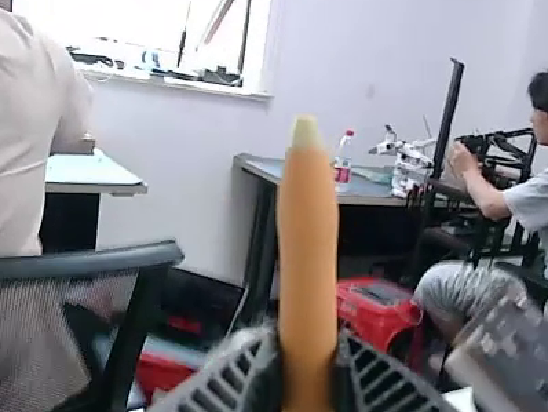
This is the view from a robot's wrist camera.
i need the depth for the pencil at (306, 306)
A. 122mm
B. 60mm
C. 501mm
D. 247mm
A
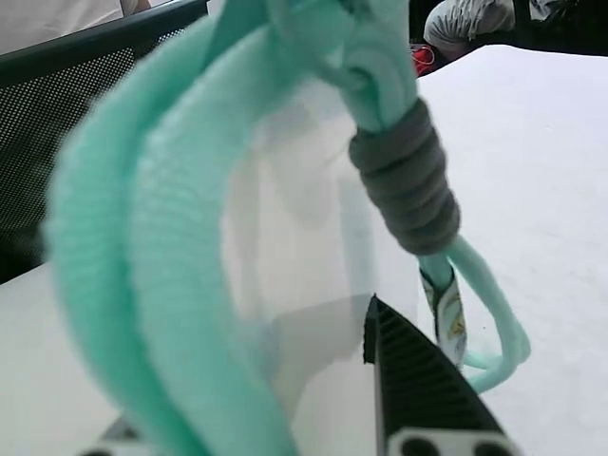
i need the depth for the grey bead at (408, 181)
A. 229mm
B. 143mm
B
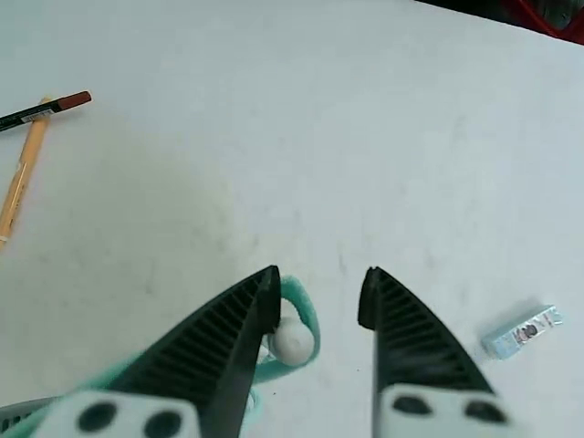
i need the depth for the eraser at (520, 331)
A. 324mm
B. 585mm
A
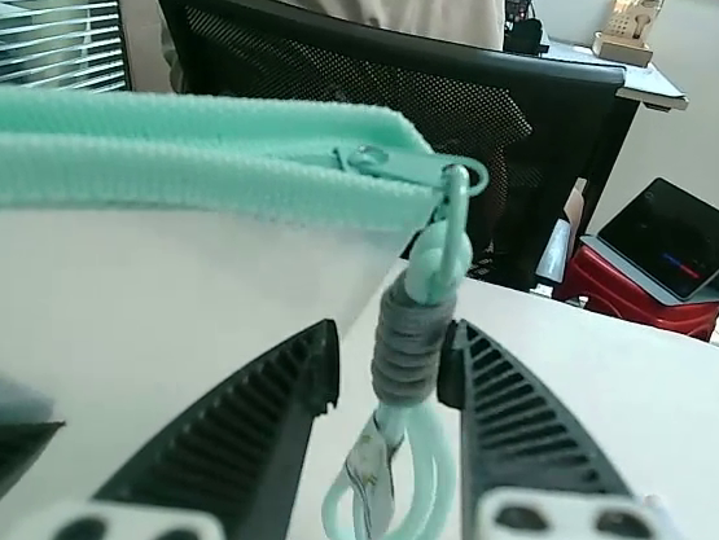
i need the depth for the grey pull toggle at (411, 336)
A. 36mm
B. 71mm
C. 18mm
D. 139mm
D
